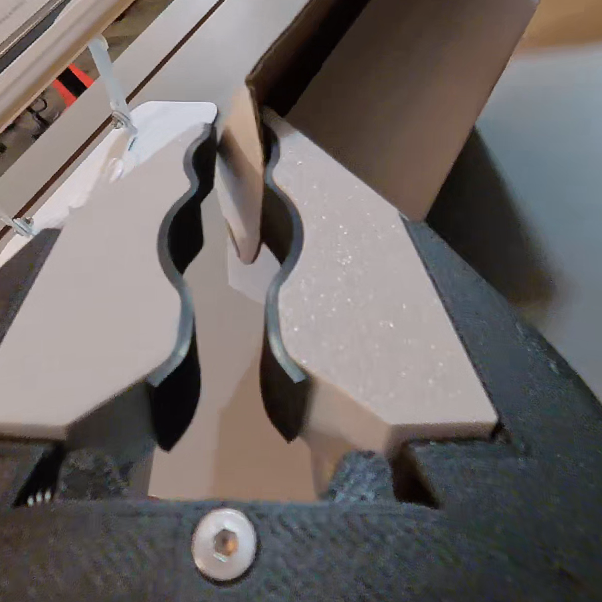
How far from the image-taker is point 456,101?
154mm

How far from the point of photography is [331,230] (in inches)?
3.79

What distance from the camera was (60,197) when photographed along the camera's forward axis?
0.49m

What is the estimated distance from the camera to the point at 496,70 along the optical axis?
0.526ft

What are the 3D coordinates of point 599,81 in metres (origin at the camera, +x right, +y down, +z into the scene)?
(0.139, -0.107, 0.253)

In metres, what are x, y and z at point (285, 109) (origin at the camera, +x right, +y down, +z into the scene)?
(-0.005, -0.055, 0.144)

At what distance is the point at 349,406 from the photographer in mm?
73

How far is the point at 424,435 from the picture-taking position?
71mm

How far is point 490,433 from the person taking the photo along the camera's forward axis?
73mm

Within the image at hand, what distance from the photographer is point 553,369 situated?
8.0 centimetres

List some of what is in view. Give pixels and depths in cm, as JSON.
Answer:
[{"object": "mailer box", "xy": [404, 67], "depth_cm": 15.2}]
